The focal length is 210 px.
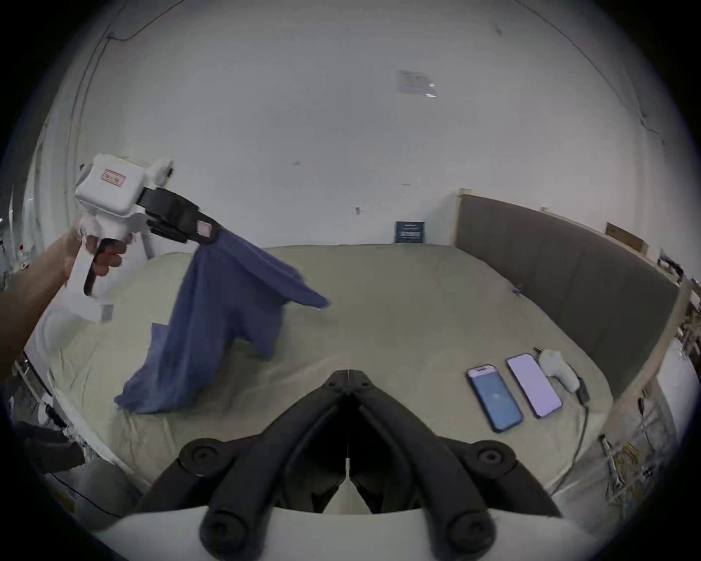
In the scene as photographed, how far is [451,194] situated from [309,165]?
841 millimetres

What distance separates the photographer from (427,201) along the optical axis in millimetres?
1106

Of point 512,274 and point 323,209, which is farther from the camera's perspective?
point 323,209

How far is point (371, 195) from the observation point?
3.589 feet

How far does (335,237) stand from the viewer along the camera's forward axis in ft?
3.90

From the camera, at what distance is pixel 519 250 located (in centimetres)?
57.5

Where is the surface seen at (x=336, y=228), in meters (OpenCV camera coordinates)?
(-0.080, -0.299, 1.166)

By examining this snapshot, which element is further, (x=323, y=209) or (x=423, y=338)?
(x=323, y=209)

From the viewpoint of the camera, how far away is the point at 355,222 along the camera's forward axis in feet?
3.79

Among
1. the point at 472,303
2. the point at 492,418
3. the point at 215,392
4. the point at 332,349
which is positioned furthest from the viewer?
the point at 472,303

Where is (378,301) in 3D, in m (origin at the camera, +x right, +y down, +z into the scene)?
(0.083, 0.059, 0.604)

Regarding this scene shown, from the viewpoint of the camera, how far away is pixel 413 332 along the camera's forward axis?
0.48 meters

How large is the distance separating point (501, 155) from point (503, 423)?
145.7cm

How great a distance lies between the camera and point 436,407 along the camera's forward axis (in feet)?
0.98

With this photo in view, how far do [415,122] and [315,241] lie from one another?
0.91 meters

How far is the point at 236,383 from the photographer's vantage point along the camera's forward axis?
0.34m

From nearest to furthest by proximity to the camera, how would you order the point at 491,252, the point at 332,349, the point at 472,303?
the point at 332,349 < the point at 472,303 < the point at 491,252

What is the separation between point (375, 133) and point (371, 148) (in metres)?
0.09

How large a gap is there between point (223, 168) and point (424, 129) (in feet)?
3.88

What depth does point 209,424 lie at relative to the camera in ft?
0.81

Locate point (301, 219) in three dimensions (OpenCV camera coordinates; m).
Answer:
(-0.282, -0.352, 1.133)

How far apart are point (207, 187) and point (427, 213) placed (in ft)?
4.48

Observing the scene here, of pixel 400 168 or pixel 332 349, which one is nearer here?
pixel 332 349
